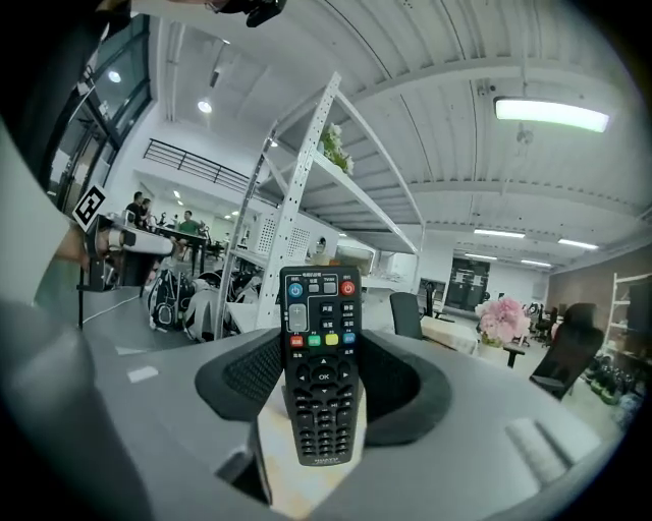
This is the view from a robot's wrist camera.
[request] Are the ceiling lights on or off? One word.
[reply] On
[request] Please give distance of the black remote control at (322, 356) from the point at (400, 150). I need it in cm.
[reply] around 269 centimetres
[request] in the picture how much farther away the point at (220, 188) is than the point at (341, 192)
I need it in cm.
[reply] around 460 centimetres
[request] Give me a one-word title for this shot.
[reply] Remote
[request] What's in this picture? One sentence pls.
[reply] A black remote control with colored buttons stands upright in front of the camera, with a white shelf unit, pink flowers and people in a large bright room behind it.
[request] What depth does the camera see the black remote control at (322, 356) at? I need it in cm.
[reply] around 10 centimetres
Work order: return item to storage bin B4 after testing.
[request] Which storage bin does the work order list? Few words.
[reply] Bin B4
